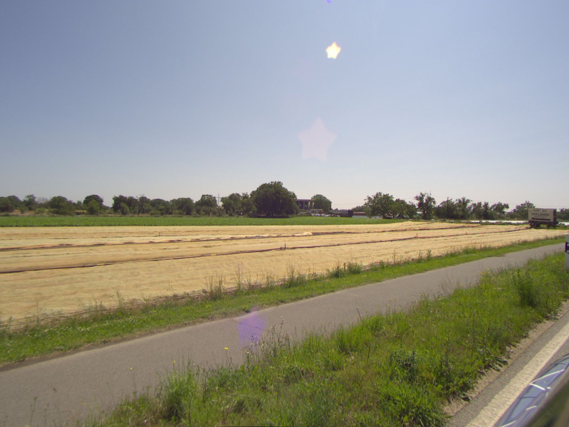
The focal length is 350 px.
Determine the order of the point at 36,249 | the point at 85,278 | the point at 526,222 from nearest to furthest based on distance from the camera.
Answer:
the point at 85,278
the point at 36,249
the point at 526,222

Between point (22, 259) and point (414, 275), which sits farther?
point (22, 259)

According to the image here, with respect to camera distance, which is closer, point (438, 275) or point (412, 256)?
point (438, 275)

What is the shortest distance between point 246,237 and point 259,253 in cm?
1318

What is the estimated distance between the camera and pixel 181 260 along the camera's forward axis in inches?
658

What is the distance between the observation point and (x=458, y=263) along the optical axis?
1488 centimetres

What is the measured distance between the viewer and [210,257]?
18.3 m

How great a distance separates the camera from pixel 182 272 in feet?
41.9

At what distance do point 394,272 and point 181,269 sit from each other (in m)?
7.99

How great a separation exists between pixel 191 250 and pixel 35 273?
9.74 metres

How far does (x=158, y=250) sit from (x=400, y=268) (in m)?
14.3

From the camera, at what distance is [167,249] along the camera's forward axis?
21449 mm

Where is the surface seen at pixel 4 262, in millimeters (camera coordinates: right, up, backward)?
(-12626, -2154, -15030)

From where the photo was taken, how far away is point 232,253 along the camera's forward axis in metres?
20.5

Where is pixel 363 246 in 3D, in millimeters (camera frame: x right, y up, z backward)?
(5591, -2264, -25726)

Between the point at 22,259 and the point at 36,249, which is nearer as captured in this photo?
the point at 22,259

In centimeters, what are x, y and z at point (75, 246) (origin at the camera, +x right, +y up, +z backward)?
(-1484, -227, -2400)

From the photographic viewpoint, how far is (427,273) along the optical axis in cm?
1238

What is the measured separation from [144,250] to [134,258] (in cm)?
367

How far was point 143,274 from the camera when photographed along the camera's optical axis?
12.7 metres

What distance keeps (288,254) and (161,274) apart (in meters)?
8.01

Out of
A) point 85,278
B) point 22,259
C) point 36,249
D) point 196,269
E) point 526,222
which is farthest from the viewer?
point 526,222

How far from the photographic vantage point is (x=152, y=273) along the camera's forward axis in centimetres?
1313
